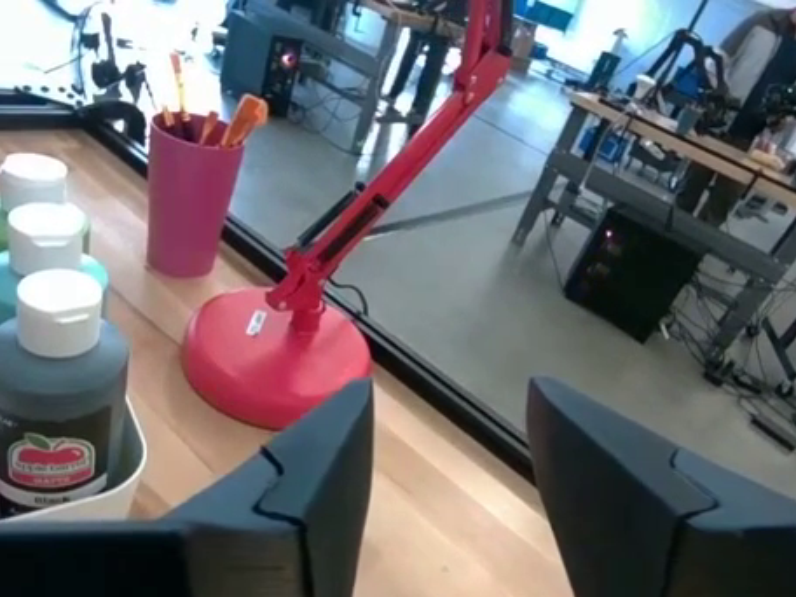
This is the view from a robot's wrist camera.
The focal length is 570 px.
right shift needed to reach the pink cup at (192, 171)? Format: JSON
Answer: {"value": false}
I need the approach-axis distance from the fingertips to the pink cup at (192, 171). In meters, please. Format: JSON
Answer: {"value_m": 0.373}
